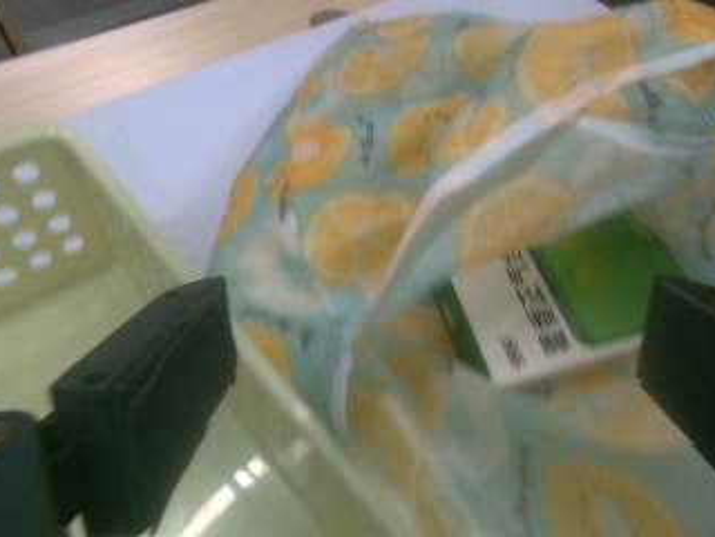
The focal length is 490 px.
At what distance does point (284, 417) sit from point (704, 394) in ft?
0.385

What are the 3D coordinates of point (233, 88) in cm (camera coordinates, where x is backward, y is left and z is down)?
(-35.1, 8.8, -12.8)

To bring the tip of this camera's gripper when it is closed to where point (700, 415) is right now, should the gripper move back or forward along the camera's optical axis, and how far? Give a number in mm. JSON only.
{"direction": "back", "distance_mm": 38}

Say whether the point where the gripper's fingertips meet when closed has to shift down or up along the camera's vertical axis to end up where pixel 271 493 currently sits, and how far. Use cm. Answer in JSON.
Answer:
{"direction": "down", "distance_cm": 8.8}

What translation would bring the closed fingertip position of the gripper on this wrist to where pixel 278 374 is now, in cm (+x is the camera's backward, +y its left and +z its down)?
(-4.4, 4.2, 2.6)

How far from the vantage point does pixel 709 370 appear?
0.072 metres

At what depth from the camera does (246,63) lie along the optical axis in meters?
0.368

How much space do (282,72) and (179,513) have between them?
0.296m

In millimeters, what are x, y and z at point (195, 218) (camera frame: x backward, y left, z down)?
(-286, 93, -29)

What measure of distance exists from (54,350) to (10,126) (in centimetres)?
19.1

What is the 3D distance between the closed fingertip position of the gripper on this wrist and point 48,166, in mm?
181

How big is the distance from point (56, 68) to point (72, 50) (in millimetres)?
24

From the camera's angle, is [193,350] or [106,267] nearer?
[193,350]

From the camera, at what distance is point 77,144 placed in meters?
0.198

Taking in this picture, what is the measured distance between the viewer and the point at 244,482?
211 mm

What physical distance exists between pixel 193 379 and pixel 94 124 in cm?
30.0

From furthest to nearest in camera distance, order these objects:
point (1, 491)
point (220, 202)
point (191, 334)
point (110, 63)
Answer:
point (110, 63)
point (220, 202)
point (191, 334)
point (1, 491)

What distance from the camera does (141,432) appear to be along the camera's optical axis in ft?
0.209

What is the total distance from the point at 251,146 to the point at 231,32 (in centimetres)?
16.1

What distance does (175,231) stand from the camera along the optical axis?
281mm

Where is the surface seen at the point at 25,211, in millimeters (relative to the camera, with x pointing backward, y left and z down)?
(-216, 142, -24)

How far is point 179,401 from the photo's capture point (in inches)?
2.93

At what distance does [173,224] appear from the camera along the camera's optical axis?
283 millimetres

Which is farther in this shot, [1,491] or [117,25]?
[117,25]

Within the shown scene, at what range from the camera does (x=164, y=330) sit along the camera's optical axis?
7.3cm

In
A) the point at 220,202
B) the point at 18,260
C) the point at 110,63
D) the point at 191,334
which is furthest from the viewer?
the point at 110,63
